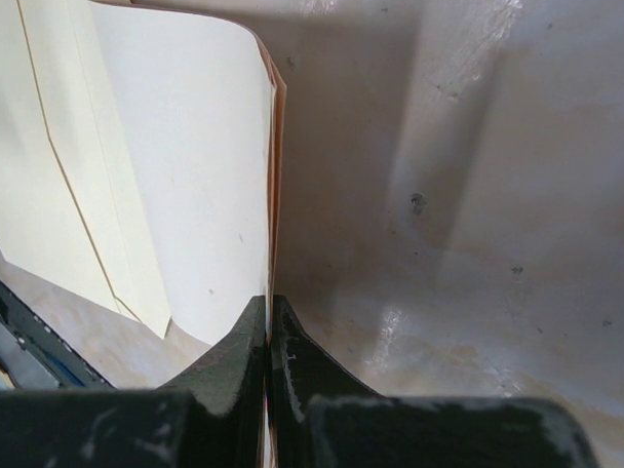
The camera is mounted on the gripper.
Q1. The surface at (x=185, y=131) and the surface at (x=456, y=93): which of them is farther from the lens?
A1. surface at (x=185, y=131)

Q2. Report the depth difference of the surface at (x=402, y=195) with respect to the surface at (x=599, y=219). I need it in millimetres. Roughly is fine. Just the number.
A2. 21

Q3. farther from camera: the surface at (x=474, y=210) or the surface at (x=39, y=320)?
A3. surface at (x=39, y=320)

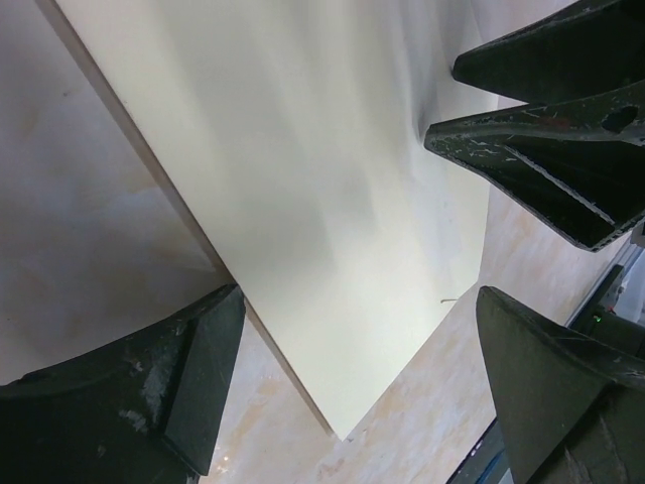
Q4. The surface at (x=434, y=412) and the surface at (x=164, y=155): which of them is farther from the lens?
A4. surface at (x=434, y=412)

Q5. Report the depth difference of the surface at (x=581, y=137) with respect to the surface at (x=92, y=376). I need it in millimetres. Roughly is fine. Just the number.
A5. 48

Q6. farther from camera: the surface at (x=74, y=381) or the surface at (x=628, y=339)?
A6. surface at (x=628, y=339)

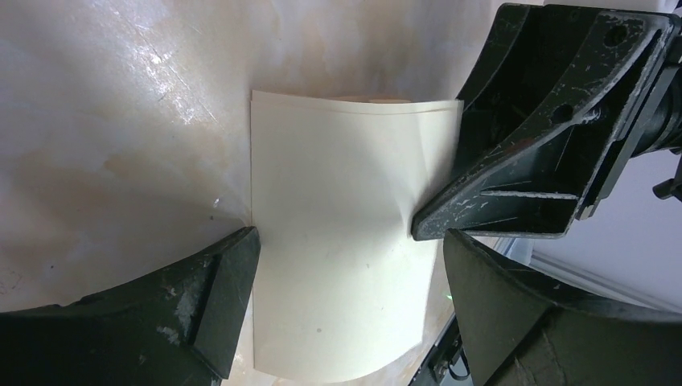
Q7. The surface at (x=417, y=224) and the surface at (x=593, y=219): which of them is farther from the lens?
A7. surface at (x=593, y=219)

Q8. Report the depth difference of the surface at (x=277, y=114) with respect to the surface at (x=174, y=350). I need it in millimetres. Roughly is fine. Just the number.
A8. 50

Q9. farther from camera: the surface at (x=404, y=235) or the surface at (x=165, y=341)?
A9. surface at (x=404, y=235)

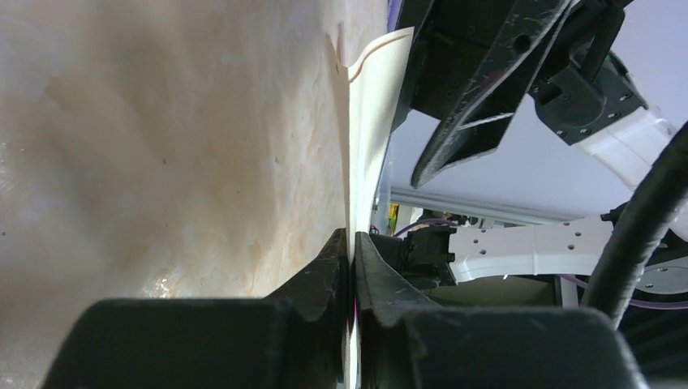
Q10. The surface at (x=120, y=78) and the surface at (x=409, y=158): which of them is farther from the lens?
A10. surface at (x=409, y=158)

Q11. Report the depth difference of the surface at (x=280, y=52) with respect to the surface at (x=221, y=99). I need it in millimetres. Roughly is fine. Just the number.
A11. 46

Q12. farther from camera: the surface at (x=430, y=91) or the surface at (x=167, y=354)?
A12. surface at (x=430, y=91)

